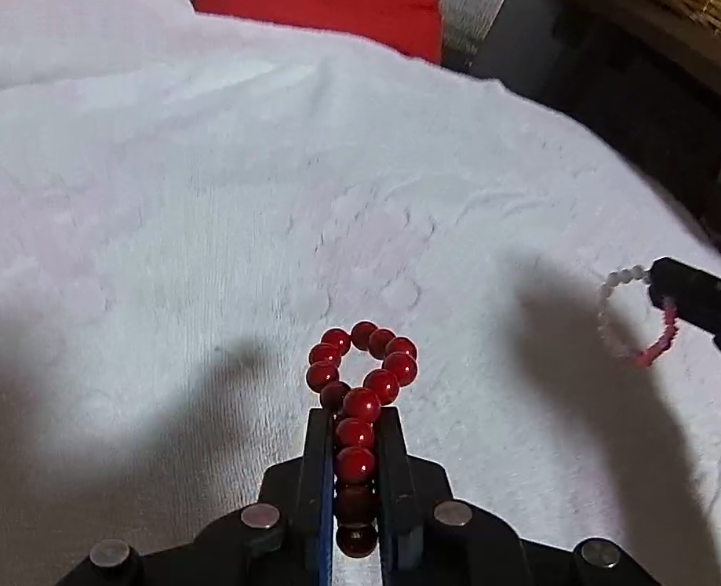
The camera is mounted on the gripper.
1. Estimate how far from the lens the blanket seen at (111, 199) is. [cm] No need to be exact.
Approx. 23 cm.
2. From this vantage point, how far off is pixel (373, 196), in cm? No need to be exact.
Approx. 30 cm.
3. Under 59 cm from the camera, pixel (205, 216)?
Yes.
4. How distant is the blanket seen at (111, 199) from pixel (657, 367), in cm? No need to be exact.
Approx. 35 cm.
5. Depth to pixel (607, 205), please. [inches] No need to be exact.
Approx. 18 in.
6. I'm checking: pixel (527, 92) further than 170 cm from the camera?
No.
